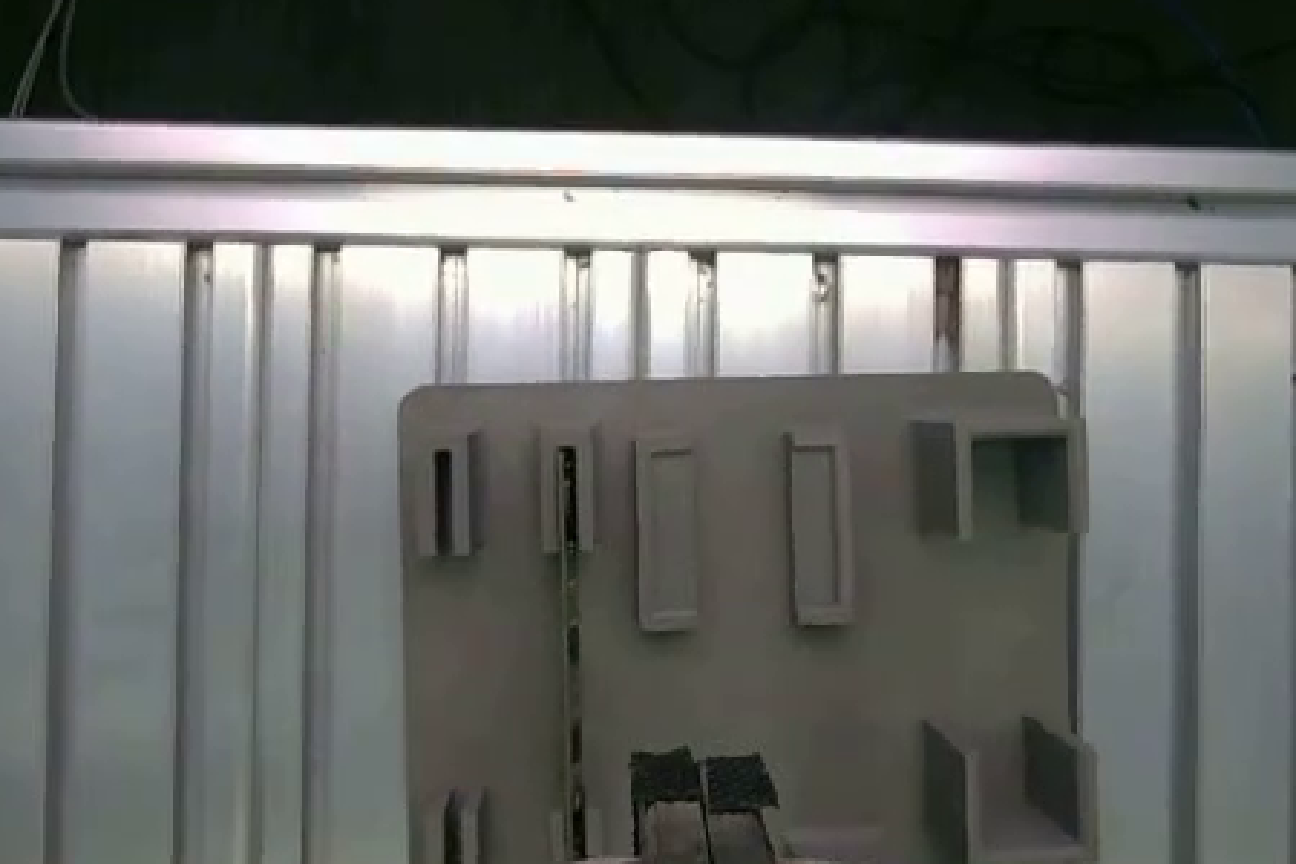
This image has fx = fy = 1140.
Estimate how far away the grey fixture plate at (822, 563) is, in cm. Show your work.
True size ~ 20.8 cm
Edges: (407, 646), (1070, 633)
Size in the image = sqrt((1070 - 407)**2 + (646 - 633)**2) = 663 px
Depth = focal length * true size / size in the image = 1140 * 20.8 / 663 = 35.8 cm
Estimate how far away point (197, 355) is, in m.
0.360
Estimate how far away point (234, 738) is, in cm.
35.4
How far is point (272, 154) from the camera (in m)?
0.359
